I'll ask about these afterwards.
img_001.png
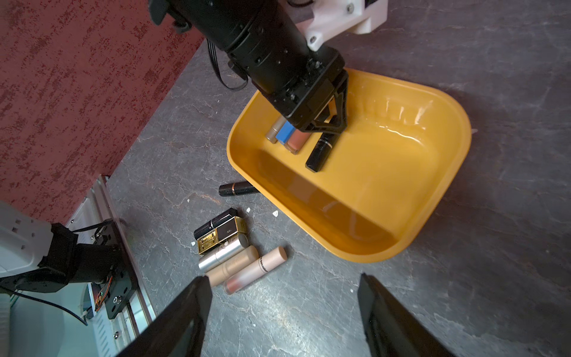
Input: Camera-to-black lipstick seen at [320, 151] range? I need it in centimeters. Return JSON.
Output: {"estimate_cm": 26.1}
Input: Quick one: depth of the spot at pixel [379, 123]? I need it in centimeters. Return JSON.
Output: {"estimate_cm": 25.2}
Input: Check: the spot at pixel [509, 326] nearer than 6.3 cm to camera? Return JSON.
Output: {"estimate": false}
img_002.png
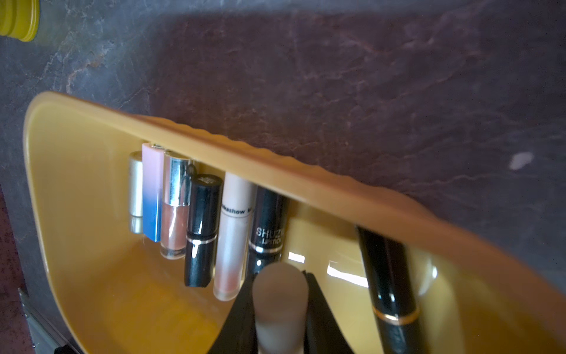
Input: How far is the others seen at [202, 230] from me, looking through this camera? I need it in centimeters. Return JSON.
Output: {"estimate_cm": 13.2}
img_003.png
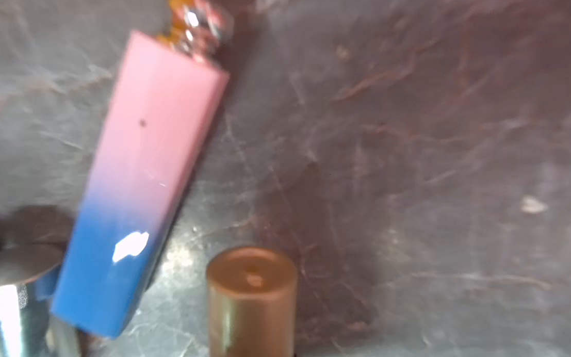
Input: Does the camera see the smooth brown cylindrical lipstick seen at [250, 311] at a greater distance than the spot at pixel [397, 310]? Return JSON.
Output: {"estimate": false}
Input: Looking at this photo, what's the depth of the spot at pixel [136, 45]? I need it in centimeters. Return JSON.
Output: {"estimate_cm": 6.9}
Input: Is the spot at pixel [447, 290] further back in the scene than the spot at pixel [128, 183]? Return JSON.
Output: {"estimate": true}
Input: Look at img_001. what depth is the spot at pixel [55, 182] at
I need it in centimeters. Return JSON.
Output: {"estimate_cm": 53.8}
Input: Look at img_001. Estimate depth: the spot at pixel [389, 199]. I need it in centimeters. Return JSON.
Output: {"estimate_cm": 22.1}
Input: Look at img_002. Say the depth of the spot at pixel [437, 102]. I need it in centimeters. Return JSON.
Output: {"estimate_cm": 8.6}
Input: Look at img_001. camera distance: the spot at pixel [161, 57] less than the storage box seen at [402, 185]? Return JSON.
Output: {"estimate": false}
